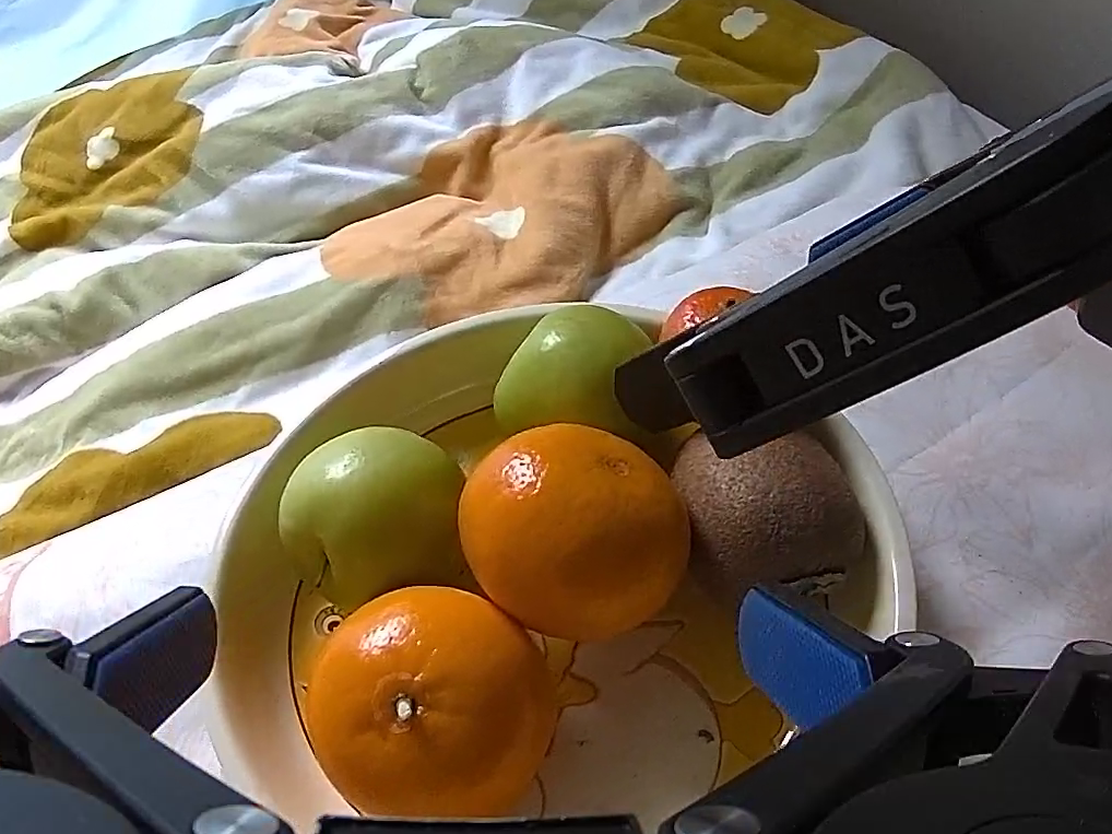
Q1. So how far away from us is the kiwi at (777, 515) in this picture?
A1. 20.0 cm

Q2. Measure the width of the large orange at (571, 525) from the image.
A2. 5.5 cm

Q3. dist the large orange at (571, 525) to the kiwi at (777, 515)?
A3. 5.5 cm

